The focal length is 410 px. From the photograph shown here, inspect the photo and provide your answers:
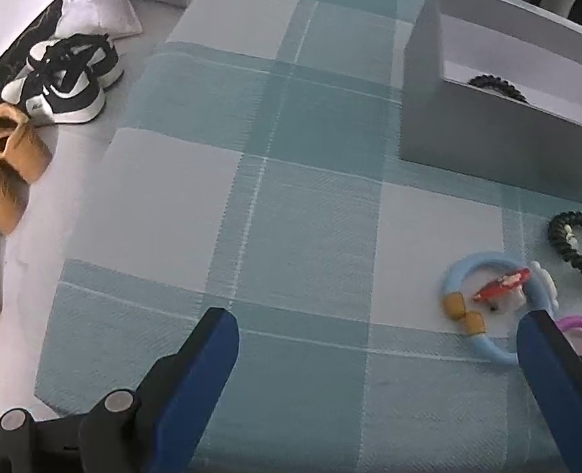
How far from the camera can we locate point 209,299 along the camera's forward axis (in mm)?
178

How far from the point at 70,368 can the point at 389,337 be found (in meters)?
0.145

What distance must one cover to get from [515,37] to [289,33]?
0.152 m

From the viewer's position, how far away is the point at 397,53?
0.834 ft

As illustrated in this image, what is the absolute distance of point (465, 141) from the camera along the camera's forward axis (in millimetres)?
192

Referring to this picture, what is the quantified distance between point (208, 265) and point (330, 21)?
0.629 ft

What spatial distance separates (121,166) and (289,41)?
134mm

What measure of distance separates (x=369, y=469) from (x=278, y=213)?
0.124m

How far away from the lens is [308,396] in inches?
6.49

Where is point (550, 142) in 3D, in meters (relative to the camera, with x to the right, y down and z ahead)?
(0.131, -0.048, 0.176)

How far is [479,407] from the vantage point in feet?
0.541

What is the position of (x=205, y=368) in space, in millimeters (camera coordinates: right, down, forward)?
(-22, 32, 96)

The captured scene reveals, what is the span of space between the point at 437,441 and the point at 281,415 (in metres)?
0.069

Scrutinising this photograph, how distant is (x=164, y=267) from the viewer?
0.182 meters

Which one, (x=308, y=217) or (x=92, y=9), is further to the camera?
(x=92, y=9)

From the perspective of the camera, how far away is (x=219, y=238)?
0.624ft

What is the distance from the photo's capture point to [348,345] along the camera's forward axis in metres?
0.175

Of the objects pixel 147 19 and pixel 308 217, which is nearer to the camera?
pixel 308 217

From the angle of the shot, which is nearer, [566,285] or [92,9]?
[566,285]

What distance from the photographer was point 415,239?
19.9cm

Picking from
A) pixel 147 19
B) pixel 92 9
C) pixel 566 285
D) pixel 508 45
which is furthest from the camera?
pixel 147 19

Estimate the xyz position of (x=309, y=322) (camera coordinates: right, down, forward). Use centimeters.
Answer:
(0.7, 3.7, 17.8)

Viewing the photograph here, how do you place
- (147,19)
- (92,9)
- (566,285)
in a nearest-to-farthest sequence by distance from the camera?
1. (566,285)
2. (92,9)
3. (147,19)
